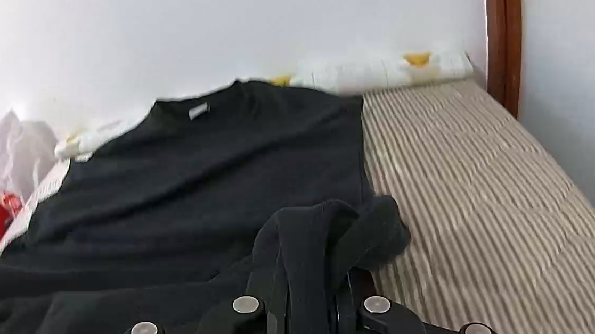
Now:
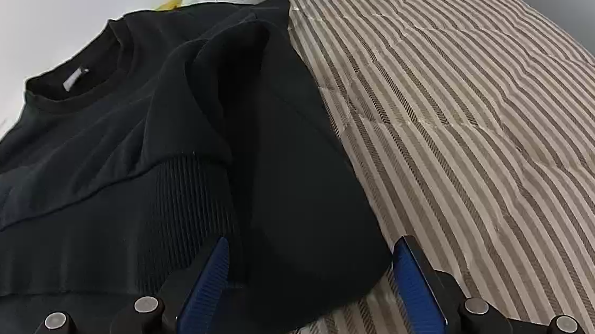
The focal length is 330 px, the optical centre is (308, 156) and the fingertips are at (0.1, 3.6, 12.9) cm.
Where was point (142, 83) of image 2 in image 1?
[259, 127]
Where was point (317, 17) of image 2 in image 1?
[379, 112]
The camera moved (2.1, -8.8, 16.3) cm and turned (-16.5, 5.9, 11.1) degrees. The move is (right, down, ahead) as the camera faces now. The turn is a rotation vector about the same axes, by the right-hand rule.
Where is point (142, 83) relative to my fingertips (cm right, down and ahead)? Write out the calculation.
Same point in image 1: (259, 127)
Lens distortion: too large to triangulate
Estimated depth ≈ 30.1 cm
Right of the camera ≈ -17.0 cm
Down from the camera ≈ -7.5 cm
From the fingertips = (right, down, depth) - fingertips = (-17.0, -7.5, 30.1) - (0.1, 3.6, 12.9) = (-17.1, -11.1, 17.2) cm
Would closing now pinch that exact spot? no
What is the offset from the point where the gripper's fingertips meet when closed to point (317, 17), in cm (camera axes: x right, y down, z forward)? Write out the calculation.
Same point in image 1: (379, 112)
Lens distortion: too large to triangulate
Estimated depth ≈ 30.6 cm
Right of the camera ≈ 0.9 cm
Down from the camera ≈ -13.8 cm
From the fingertips = (right, down, depth) - fingertips = (0.9, -13.8, 30.6) - (0.1, 3.6, 12.9) = (0.8, -17.4, 17.7) cm
Would closing now pinch that exact spot? no
